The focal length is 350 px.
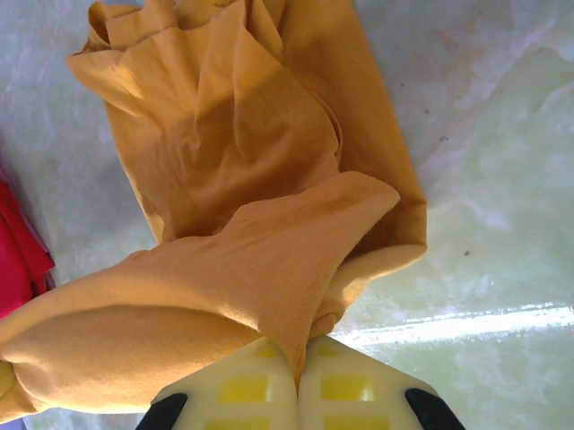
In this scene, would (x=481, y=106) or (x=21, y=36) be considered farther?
(x=21, y=36)

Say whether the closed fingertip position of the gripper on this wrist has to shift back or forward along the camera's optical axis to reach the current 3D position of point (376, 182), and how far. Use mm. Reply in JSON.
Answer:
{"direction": "forward", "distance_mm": 96}

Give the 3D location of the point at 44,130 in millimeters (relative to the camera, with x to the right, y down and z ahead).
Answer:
(-283, -98, 398)

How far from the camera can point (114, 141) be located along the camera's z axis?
32.2 centimetres

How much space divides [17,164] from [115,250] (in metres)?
0.197

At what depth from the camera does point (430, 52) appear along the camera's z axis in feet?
0.663

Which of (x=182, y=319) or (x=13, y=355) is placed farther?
(x=13, y=355)

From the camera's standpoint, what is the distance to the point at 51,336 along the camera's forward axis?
0.595 ft

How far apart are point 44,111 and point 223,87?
0.273m

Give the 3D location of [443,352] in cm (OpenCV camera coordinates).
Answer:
(10.4, 9.2, 23.3)

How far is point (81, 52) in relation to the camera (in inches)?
12.25

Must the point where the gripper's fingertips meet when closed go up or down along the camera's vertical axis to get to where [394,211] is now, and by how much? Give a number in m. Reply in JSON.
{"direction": "up", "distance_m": 0.039}

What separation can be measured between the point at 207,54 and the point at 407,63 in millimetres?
134

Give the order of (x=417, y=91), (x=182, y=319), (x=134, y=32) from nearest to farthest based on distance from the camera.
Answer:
(x=182, y=319) < (x=417, y=91) < (x=134, y=32)

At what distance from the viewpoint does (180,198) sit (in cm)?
29.1

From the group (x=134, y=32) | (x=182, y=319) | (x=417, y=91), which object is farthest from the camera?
(x=134, y=32)

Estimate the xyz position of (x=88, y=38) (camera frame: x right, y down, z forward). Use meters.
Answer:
(-0.178, -0.157, 0.305)

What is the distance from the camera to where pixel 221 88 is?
0.816 ft

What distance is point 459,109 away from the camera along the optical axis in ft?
0.660

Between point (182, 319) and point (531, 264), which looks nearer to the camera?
point (182, 319)

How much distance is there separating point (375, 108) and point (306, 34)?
0.224 feet

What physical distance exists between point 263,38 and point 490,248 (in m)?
0.191

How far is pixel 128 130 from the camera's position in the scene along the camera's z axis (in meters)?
0.311

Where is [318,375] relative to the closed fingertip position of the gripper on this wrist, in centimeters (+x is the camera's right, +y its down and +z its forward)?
(0.4, -0.4, -2.3)

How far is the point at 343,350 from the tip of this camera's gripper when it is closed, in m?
0.018

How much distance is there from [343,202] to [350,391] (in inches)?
4.79

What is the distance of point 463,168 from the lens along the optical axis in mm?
206
